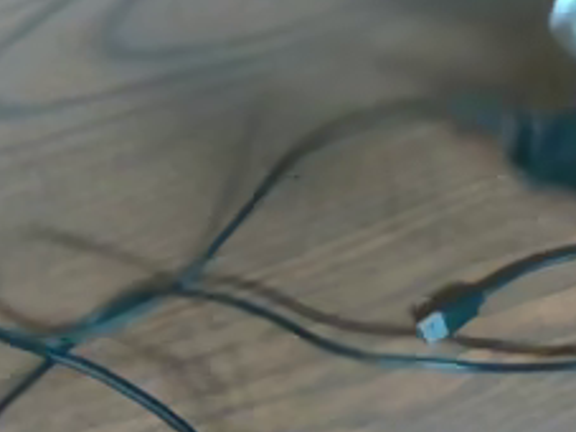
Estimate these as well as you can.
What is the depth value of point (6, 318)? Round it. 40 centimeters.
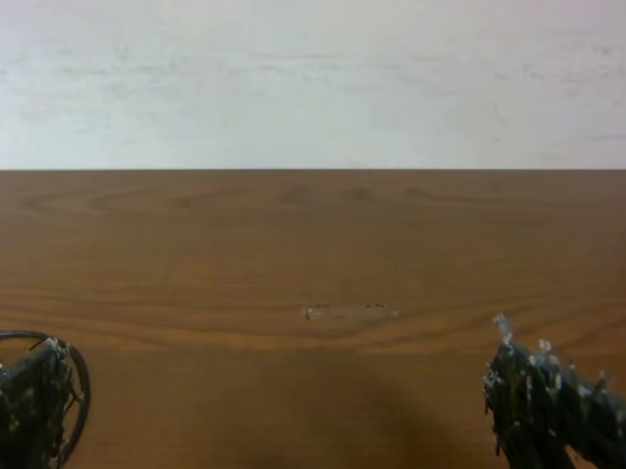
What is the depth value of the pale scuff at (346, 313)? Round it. 36 centimeters.
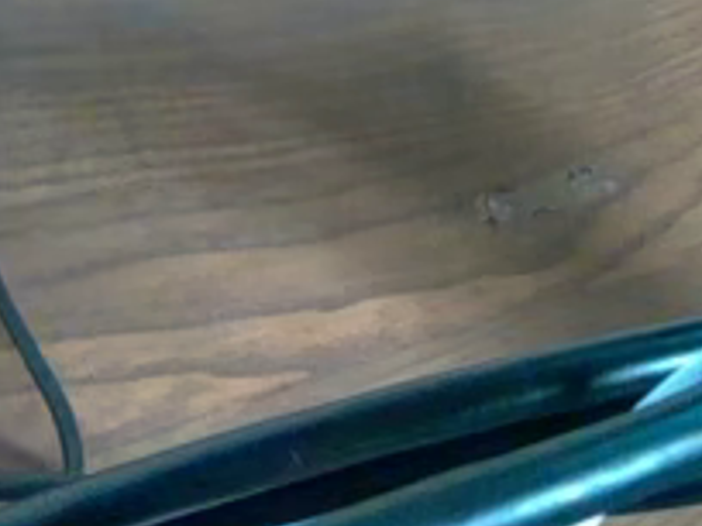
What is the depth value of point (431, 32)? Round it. 49 centimeters.
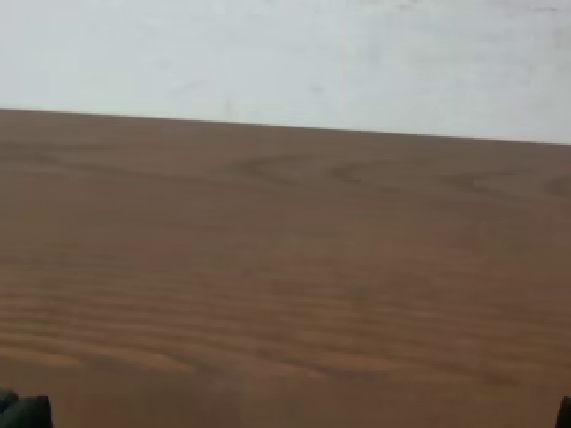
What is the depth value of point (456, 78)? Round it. 59 centimeters.
